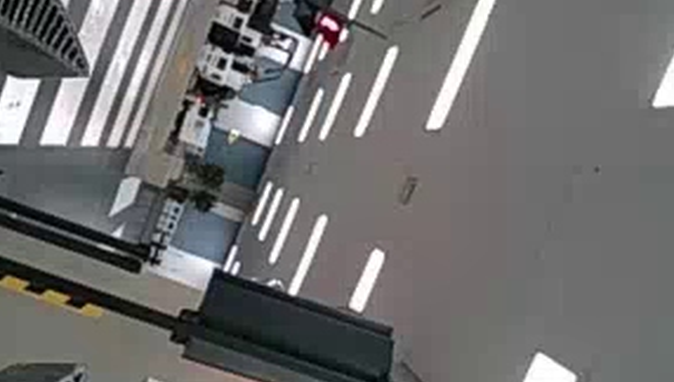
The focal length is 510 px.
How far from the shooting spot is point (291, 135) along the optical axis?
9.64 metres

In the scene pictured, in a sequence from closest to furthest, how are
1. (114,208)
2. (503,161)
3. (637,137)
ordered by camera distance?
(637,137), (503,161), (114,208)

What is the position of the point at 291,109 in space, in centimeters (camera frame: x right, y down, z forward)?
(-92.7, -158.9, 1008.3)

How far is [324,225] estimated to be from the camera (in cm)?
633.0

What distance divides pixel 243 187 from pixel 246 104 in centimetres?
159.3

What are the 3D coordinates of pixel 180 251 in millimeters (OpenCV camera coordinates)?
(-3044, 1166, 9571)

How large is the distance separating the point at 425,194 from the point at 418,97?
1370mm

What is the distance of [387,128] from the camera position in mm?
5610

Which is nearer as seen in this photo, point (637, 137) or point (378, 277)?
point (637, 137)

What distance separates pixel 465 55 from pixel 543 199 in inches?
79.68

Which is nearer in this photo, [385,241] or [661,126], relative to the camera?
[661,126]

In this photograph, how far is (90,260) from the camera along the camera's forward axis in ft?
7.87

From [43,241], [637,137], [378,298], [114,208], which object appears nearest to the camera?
[43,241]

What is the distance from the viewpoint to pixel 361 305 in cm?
439.0

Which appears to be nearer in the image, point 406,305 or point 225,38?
point 406,305

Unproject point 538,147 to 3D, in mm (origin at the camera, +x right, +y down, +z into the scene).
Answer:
(1134, -244, 3088)

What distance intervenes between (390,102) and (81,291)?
4794 millimetres

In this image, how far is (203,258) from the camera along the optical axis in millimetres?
9694

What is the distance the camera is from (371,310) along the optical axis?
4.23m

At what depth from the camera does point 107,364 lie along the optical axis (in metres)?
2.15

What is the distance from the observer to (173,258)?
9.34m

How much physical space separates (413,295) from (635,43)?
6.486 feet

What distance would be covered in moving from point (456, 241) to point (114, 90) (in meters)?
2.88
